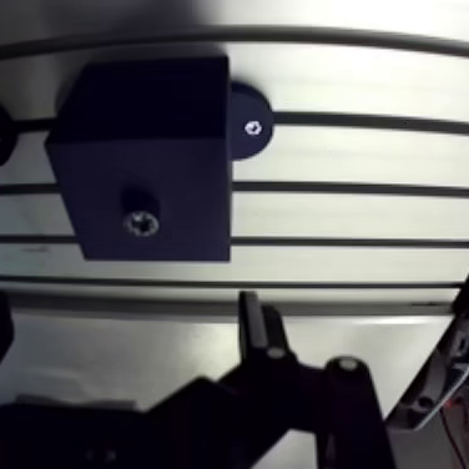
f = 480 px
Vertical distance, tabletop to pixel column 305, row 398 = 16.7 centimetres
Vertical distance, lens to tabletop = 21.8 centimetres
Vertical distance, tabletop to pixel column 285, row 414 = 17.1 centimetres
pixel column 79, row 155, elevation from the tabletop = 7.0 centimetres
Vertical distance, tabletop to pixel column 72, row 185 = 7.0 centimetres
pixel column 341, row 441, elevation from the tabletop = 18.7 centimetres
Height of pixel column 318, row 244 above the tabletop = 0.0 centimetres
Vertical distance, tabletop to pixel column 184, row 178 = 7.0 centimetres
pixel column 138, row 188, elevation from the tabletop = 7.0 centimetres
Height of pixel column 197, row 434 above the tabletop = 18.7 centimetres
